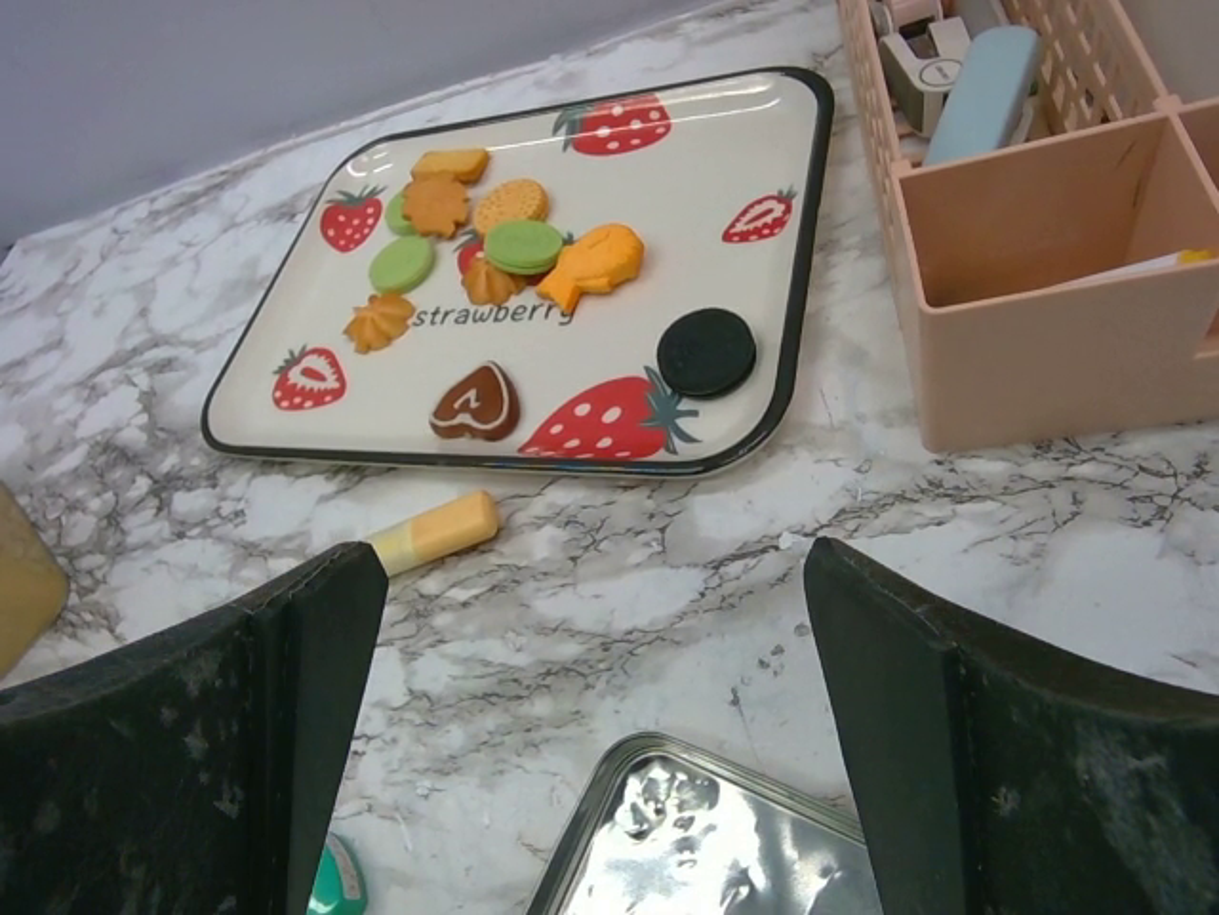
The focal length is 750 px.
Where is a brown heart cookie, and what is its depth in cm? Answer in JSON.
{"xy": [480, 408], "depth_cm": 37.6}
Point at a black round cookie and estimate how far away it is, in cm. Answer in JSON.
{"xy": [705, 351], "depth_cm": 34.2}
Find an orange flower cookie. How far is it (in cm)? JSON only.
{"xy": [378, 323], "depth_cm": 44.4}
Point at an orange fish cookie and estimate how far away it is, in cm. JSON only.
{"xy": [602, 258], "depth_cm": 39.0}
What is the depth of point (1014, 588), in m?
0.262
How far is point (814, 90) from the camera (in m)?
0.406
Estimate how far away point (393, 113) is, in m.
0.593
